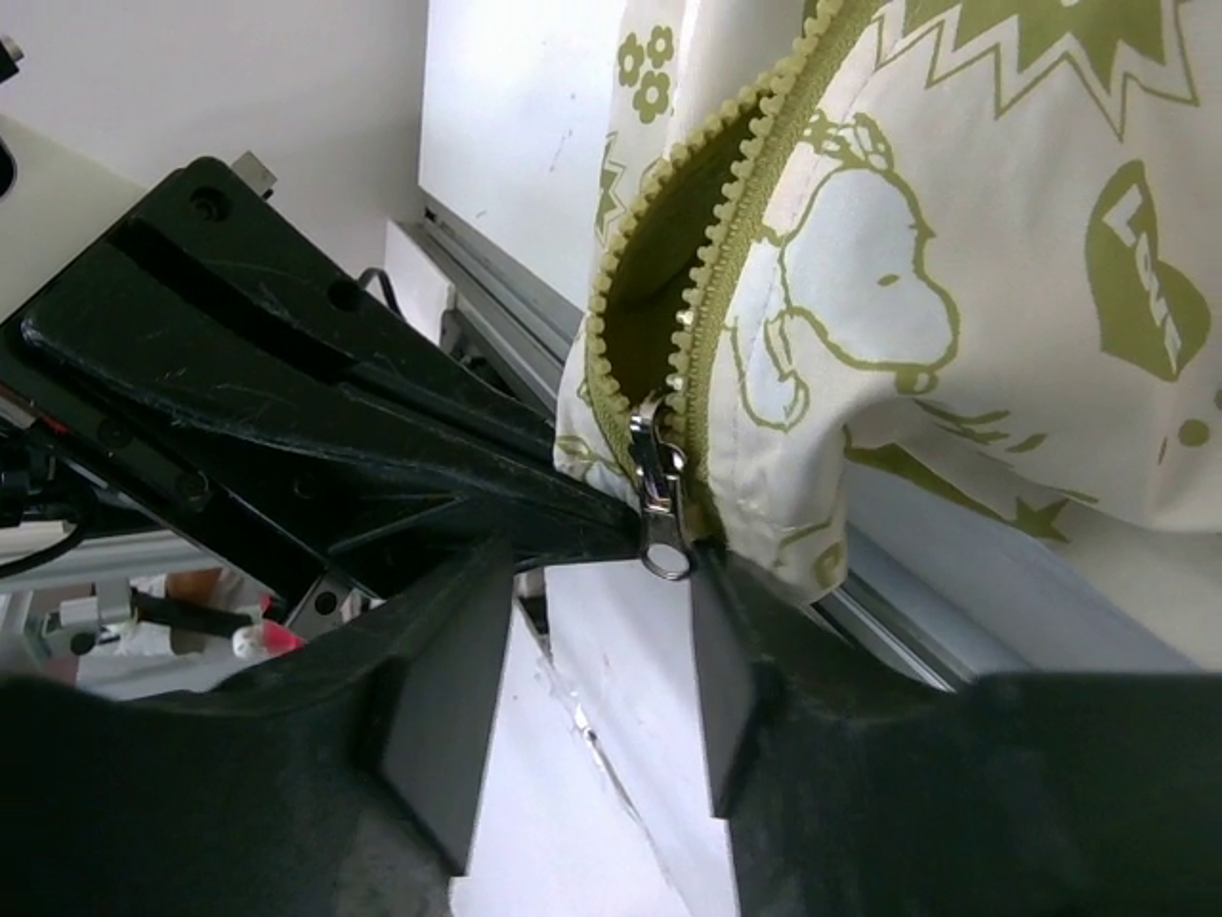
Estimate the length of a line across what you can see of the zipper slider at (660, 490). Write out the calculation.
Real size ≈ 3.6 cm
Endpoints: (652, 396), (669, 579)
Size in pixels = √((669 - 652)² + (579 - 396)²) = 184 px
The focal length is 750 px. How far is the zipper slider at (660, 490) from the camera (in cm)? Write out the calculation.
Depth = focal length × real size / size in pixels = 750 × 3.6 / 184 = 14.7 cm
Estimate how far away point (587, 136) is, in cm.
33.2
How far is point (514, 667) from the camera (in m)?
0.450
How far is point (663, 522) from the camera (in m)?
0.141
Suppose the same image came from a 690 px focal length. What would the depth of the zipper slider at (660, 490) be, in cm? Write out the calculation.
Depth = focal length × real size / size in pixels = 690 × 3.6 / 184 = 13.5 cm
